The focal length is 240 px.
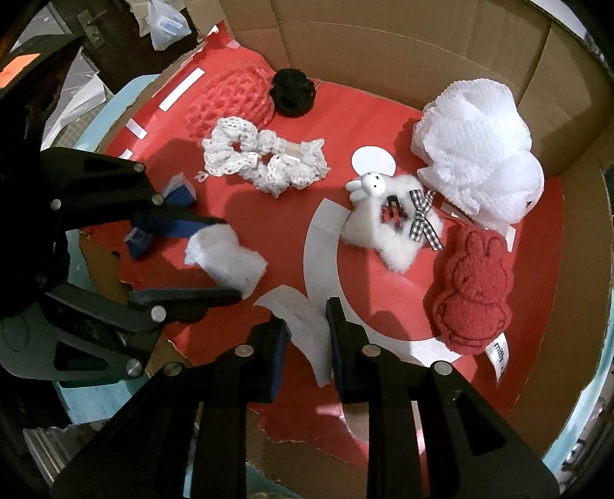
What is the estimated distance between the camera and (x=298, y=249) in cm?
14.2

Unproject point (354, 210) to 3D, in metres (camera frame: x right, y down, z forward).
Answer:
(0.028, -0.020, 0.132)

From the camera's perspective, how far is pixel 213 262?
4.89 inches

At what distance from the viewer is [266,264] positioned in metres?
0.132

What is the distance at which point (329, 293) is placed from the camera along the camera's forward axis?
0.131m

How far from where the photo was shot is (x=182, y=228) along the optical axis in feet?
0.414

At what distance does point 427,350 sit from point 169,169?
239 mm

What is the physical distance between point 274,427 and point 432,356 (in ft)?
0.318

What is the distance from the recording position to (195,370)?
0.227ft

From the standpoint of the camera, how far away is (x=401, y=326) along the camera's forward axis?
119 millimetres

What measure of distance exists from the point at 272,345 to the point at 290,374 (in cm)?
5.1

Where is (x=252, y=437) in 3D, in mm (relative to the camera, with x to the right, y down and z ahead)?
(-27, 100, 91)

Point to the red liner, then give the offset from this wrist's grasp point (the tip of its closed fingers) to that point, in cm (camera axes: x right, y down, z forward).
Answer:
[307, 434], offset (0.0, 7.2, -2.6)

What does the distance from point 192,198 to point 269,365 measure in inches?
5.21

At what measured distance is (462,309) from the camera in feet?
0.306

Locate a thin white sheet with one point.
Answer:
(303, 326)

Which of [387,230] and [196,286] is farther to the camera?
[196,286]

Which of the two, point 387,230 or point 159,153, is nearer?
point 387,230

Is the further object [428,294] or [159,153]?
[159,153]
